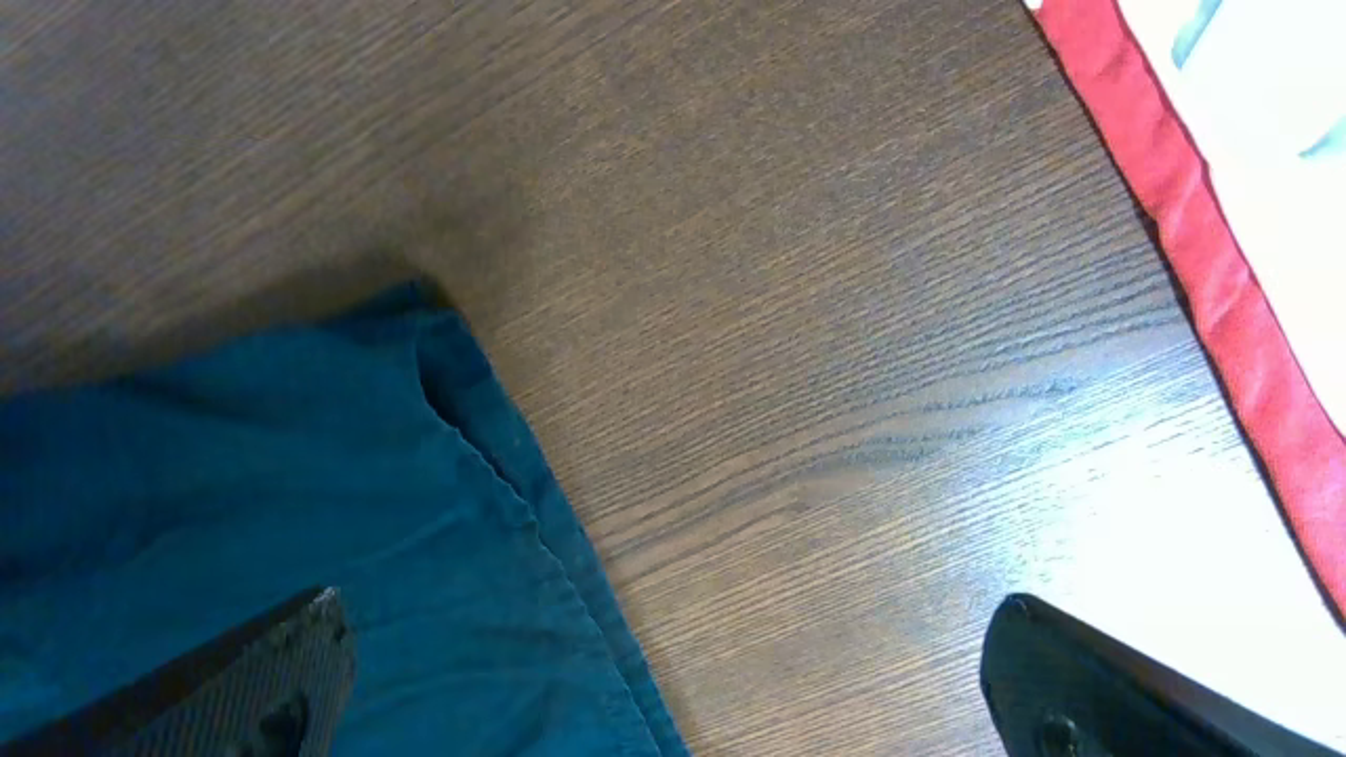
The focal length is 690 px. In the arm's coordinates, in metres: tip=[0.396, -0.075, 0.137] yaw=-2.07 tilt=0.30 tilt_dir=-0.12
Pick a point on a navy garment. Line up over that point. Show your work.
Navy garment: pixel (259, 472)
Where the gripper would land: (717, 413)
Error right in the image: about -0.180 m
Error up in the image: about -0.029 m
Image right, in the arm's axes = (cos(yaw), sin(yaw)) = (cos(-2.07), sin(-2.07)) = (-0.479, -0.878)
Image up, in the arm's axes = (-sin(yaw), cos(yaw)) = (0.878, -0.479)
Move = error right * image right + error up * image up = -0.180 * (-0.479, -0.878) + (-0.029) * (0.878, -0.479) = (0.061, 0.172) m
New position = tip + move = (0.396, -0.075) + (0.061, 0.172) = (0.457, 0.097) m
Distance to move = sqrt(0.061^2 + 0.172^2) = 0.182 m
Lined up before moving (within 0.02 m)? 0.182 >= 0.02, so no
